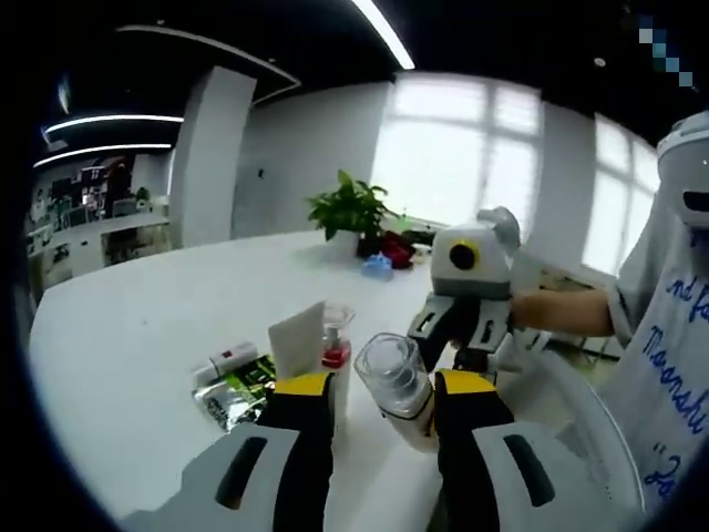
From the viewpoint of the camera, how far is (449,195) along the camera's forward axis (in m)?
2.09

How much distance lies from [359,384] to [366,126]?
2.51 metres

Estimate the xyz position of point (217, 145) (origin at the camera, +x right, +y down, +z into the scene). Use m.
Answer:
(-1.755, -1.397, 1.851)

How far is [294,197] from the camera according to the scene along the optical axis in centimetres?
258.7

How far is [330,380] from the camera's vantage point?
3.84 inches

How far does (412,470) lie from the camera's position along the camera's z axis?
0.654ft

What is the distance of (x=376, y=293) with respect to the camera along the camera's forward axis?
71.1 centimetres

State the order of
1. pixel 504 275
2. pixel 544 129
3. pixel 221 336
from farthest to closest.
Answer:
1. pixel 544 129
2. pixel 221 336
3. pixel 504 275

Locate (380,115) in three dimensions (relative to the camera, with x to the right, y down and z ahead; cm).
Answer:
(3.1, -165.6, 208.1)

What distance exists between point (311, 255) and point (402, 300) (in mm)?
505

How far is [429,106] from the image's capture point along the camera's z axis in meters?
1.92

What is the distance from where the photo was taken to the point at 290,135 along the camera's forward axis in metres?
2.43

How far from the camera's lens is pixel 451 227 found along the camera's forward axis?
0.20m

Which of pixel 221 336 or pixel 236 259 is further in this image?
pixel 236 259

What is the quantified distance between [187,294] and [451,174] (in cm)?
221.1

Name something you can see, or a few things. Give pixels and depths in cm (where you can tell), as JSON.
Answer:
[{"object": "white tube", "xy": [298, 341], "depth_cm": 15.6}, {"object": "red label", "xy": [226, 361], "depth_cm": 28.1}, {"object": "potted plant", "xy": [351, 211], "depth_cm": 92.3}, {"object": "green-and-silver sachet", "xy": [235, 397], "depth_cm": 24.7}, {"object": "pink pump bottle", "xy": [336, 339], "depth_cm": 20.6}, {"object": "white table", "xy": [145, 333]}]

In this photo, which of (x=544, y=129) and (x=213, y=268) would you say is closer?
(x=213, y=268)

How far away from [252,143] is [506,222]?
11.800 ft
